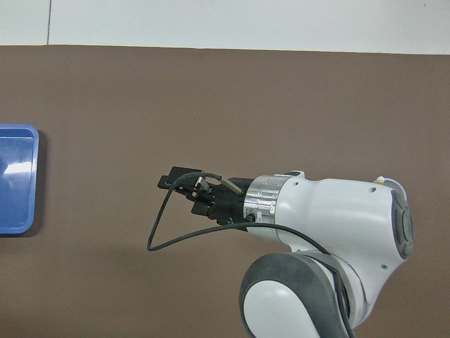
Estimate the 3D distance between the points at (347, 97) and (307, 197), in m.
0.641
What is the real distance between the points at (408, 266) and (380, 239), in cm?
63.3
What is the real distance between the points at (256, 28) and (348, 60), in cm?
26.0
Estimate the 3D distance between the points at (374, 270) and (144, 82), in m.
0.736
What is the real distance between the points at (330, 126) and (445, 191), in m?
0.329
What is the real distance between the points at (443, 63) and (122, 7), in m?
0.874
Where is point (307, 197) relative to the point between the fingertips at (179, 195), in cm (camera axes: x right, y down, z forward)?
15.5, -0.4, -20.5
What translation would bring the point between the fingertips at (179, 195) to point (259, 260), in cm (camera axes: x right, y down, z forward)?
9.4, 6.0, -23.8
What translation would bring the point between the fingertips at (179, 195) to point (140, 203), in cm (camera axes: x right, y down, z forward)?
-11.0, 3.1, 27.1
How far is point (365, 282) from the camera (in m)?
0.375
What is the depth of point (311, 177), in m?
0.888
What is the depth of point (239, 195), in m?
0.478
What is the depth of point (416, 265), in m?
0.857
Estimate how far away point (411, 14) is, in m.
0.962
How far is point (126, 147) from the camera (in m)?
0.892
